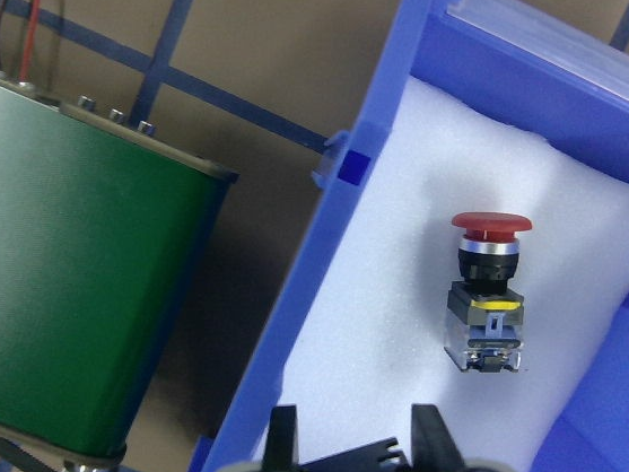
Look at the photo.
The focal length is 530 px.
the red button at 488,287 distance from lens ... 26.3 centimetres
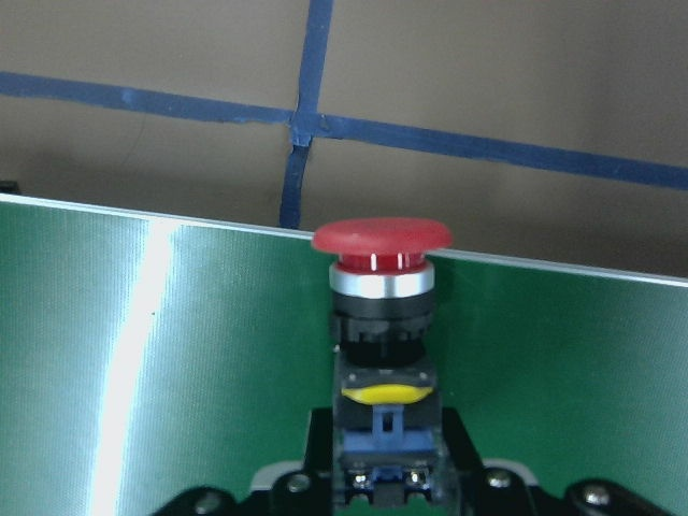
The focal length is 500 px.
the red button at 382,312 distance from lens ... 14.0 centimetres
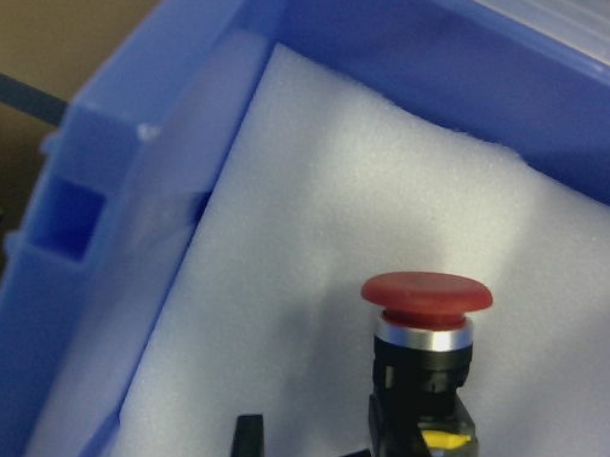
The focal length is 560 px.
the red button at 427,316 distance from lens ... 16.4 centimetres
